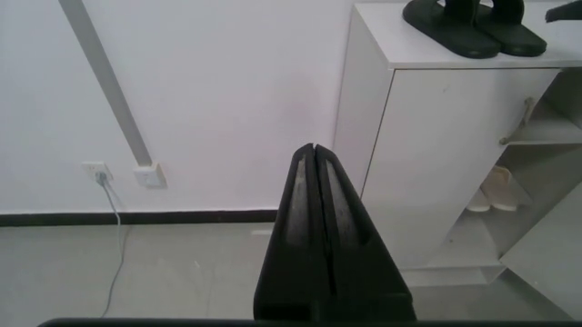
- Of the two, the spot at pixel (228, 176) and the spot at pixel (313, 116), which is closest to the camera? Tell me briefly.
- Closer: the spot at pixel (313, 116)
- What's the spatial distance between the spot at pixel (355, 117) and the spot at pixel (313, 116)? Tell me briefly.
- Just about 214 millimetres.
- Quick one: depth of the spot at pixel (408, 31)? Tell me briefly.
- Somewhere near 518 millimetres.
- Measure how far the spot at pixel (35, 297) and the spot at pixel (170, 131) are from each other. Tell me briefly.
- Looks like 732 millimetres.
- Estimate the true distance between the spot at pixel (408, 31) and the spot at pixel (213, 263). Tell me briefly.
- Somewhere around 927 millimetres.
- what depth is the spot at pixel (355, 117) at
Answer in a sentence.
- It's roughly 653 millimetres from the lens.
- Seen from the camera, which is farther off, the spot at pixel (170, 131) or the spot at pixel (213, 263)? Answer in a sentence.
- It would be the spot at pixel (213, 263).
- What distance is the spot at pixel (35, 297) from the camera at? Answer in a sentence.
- I'd estimate 977 millimetres.
